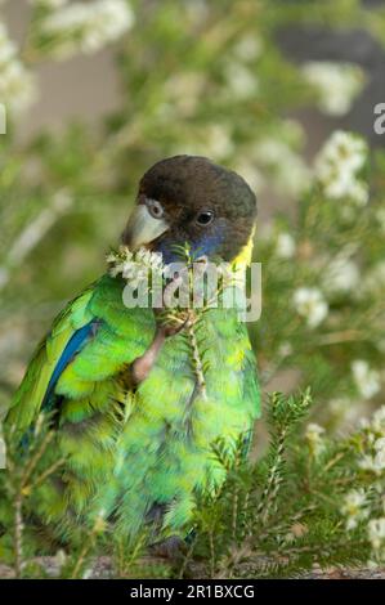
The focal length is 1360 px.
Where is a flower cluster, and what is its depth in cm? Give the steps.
Position in the image: (343, 167)
Opposite edges: (338, 130), (347, 198)
Size in the image = √((347 − 338)² + (198 − 130)²) = 69 px
Actual size ≈ 2.6 cm
Depth = focal length × actual size / size in the image = 1360 × 2.6 / 69 = 51.2 cm
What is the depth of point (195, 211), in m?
0.471
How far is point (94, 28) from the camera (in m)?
0.565
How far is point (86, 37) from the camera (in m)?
0.569
